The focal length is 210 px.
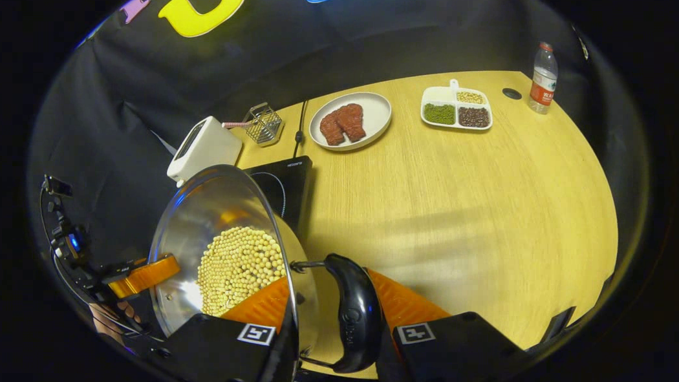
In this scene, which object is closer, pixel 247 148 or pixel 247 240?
pixel 247 240

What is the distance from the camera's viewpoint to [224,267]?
0.647 ft

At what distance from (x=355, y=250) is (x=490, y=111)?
16.56 inches

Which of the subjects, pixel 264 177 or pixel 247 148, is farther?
pixel 247 148

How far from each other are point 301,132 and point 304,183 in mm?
210

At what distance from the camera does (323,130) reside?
48.0cm

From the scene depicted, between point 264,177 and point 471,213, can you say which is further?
point 264,177

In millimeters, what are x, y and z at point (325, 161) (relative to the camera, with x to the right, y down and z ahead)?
(-31, -75, 456)

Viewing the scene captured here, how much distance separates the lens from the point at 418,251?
282 millimetres

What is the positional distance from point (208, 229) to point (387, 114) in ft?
1.441

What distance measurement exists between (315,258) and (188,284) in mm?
218

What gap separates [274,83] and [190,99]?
359 mm

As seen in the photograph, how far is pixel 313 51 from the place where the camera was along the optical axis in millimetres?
470

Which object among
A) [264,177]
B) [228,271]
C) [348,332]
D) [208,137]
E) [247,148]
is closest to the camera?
[348,332]

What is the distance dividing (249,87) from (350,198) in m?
0.558

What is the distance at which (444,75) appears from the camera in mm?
468

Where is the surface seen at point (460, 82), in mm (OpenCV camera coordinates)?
(340, -339, 428)

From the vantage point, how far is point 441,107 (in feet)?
1.277

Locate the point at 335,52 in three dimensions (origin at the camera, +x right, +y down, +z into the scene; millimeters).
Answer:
(-9, -452, 473)

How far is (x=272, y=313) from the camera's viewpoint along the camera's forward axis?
0.082m

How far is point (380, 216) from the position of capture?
0.338 meters

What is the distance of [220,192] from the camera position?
19.7cm

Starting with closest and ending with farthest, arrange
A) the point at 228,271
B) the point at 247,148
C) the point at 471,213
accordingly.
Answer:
the point at 228,271
the point at 471,213
the point at 247,148
